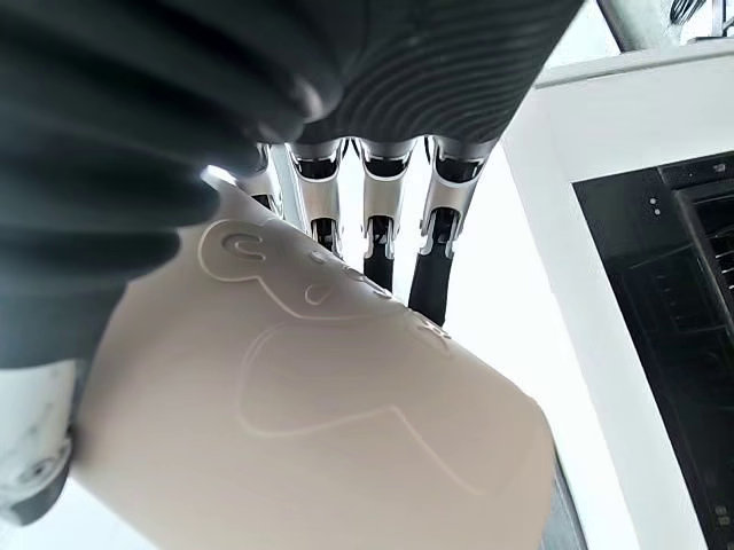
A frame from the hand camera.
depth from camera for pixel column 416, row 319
116 mm.
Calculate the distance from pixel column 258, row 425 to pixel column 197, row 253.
46 mm.
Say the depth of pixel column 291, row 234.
106 mm.
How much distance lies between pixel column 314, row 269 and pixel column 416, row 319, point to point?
37 mm.
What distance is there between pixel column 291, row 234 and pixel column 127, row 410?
60 mm.
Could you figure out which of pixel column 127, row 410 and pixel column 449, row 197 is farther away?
Pixel column 449, row 197.
